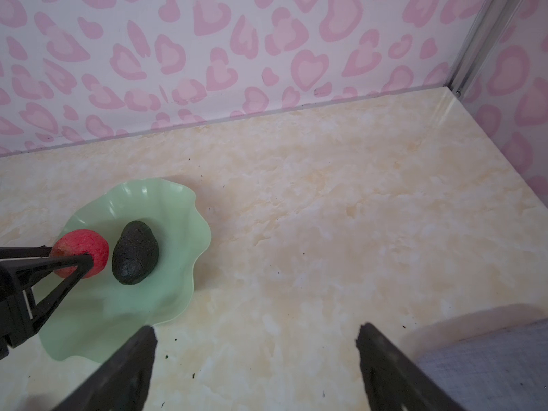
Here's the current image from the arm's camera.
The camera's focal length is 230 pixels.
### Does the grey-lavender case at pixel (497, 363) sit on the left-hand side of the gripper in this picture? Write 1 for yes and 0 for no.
0

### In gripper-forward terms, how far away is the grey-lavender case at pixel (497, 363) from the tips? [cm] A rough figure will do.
About 6 centimetres, forward only.

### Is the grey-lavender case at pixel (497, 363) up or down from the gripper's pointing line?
It's down in the gripper's frame.

